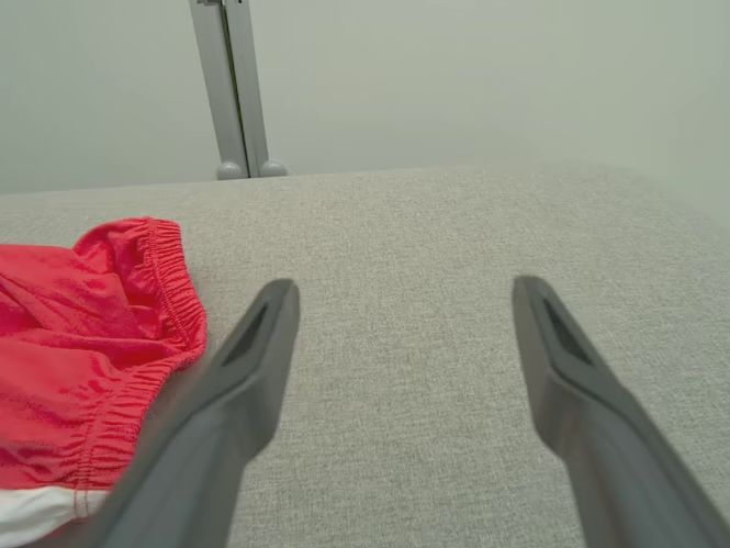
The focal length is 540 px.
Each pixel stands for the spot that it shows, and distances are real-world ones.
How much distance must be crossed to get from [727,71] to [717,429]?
2.507 feet

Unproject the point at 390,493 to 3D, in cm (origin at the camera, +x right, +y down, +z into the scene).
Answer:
(1.1, 9.5, 23.7)

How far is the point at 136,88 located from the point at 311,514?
71.6 centimetres

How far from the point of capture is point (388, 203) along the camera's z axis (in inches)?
17.62

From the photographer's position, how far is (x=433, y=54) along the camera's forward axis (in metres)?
0.765

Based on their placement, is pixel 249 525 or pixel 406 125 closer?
pixel 249 525

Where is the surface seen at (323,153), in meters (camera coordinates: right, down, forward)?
(-0.064, -0.189, 0.845)

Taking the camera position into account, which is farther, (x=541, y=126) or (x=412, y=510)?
(x=541, y=126)

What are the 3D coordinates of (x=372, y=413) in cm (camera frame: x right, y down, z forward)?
(0.4, 6.8, 26.8)

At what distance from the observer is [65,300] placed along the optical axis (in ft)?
0.900

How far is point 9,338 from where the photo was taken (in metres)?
0.247

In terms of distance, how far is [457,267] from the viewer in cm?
36.4

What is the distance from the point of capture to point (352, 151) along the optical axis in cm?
84.5

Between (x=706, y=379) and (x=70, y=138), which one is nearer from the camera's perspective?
(x=706, y=379)

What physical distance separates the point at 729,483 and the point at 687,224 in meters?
0.257

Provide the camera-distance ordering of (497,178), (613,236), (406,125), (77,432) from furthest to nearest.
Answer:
(406,125) → (497,178) → (613,236) → (77,432)

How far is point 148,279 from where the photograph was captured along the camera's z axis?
30.6 cm

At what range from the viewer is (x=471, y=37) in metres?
0.754

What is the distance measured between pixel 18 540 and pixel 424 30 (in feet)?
2.390

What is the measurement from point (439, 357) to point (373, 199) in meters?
0.195

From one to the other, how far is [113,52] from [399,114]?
409 mm

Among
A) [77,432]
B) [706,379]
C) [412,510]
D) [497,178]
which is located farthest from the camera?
[497,178]

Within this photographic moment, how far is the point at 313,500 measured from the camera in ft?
0.771
